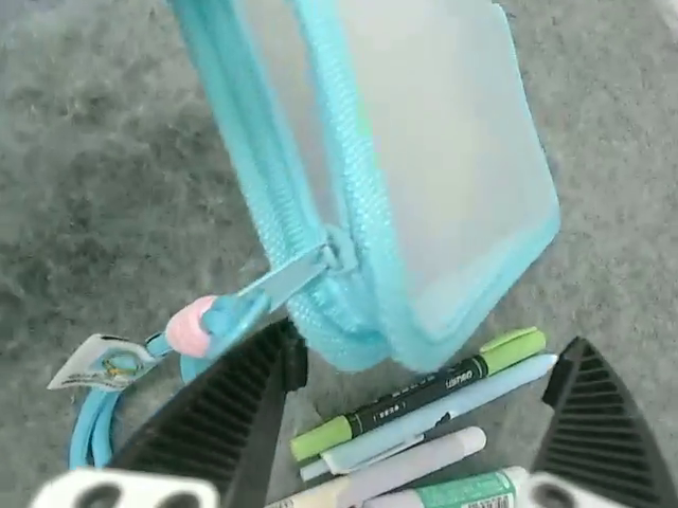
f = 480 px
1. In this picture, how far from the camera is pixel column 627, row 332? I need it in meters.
0.287 m
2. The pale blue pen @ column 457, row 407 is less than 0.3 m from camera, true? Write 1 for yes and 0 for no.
1
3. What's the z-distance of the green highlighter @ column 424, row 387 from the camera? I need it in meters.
0.222 m
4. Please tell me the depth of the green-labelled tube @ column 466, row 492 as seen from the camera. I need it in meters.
0.214 m
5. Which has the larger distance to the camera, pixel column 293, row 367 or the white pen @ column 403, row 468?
the white pen @ column 403, row 468
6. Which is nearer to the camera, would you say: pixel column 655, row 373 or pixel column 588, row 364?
pixel column 588, row 364
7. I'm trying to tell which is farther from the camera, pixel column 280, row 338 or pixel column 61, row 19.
pixel column 61, row 19
